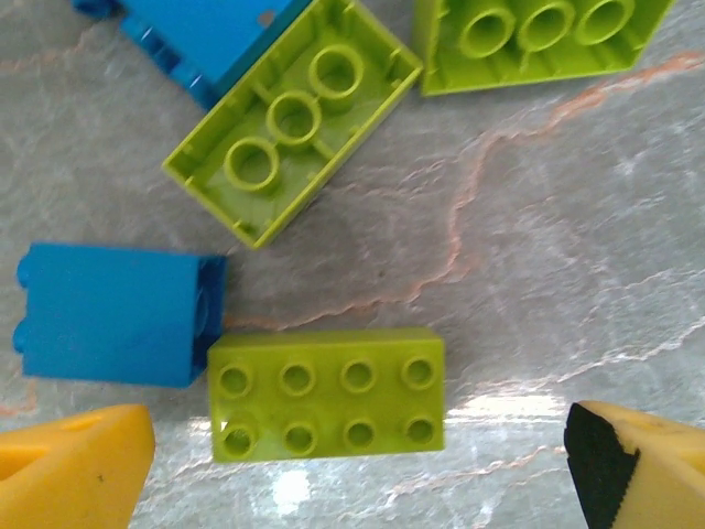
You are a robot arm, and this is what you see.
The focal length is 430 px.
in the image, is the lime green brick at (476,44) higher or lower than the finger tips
higher

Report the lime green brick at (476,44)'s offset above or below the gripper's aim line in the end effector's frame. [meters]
up 0.075 m

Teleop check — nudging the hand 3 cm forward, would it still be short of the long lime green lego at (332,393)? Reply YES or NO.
NO

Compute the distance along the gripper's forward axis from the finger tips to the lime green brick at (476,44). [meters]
approx. 0.060 m

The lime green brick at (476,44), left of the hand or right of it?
right

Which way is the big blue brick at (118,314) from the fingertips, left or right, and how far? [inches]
left 2.2 in

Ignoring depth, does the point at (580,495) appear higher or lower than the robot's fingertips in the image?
lower

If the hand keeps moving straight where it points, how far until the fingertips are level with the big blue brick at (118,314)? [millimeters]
approx. 17 mm

